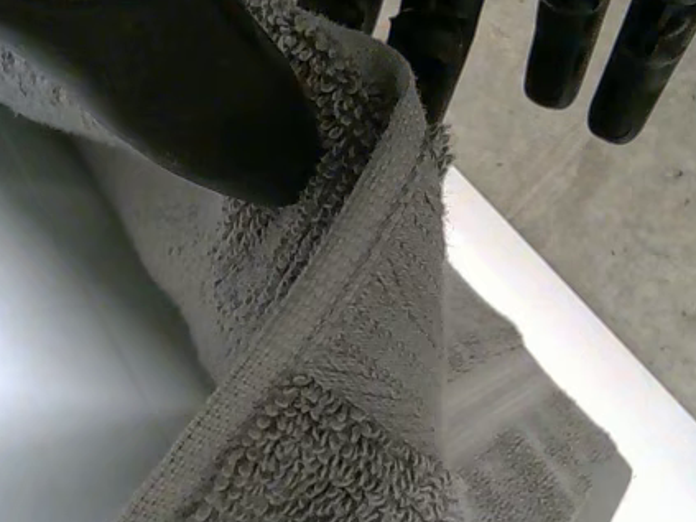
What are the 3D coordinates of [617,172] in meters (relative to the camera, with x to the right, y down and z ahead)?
(0.272, -0.090, 0.648)

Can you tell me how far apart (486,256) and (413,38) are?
1.583 feet

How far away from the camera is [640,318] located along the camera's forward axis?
0.632 metres

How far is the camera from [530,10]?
0.705m

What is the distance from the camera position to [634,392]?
22.56 inches

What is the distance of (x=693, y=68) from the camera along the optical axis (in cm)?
60.7

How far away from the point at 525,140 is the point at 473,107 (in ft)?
0.253

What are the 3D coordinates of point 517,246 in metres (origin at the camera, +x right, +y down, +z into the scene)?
(0.176, -0.015, 0.670)

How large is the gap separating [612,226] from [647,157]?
74 millimetres

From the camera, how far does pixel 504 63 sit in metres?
0.723

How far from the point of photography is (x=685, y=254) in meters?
0.610

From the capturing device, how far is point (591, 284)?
2.169ft

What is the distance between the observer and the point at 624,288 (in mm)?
642

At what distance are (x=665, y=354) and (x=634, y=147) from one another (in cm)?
20.6

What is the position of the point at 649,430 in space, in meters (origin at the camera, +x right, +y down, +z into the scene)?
(0.255, 0.144, 0.539)

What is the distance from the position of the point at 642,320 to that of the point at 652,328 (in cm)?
1.2

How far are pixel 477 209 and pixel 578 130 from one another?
0.132 metres

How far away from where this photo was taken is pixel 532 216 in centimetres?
70.0
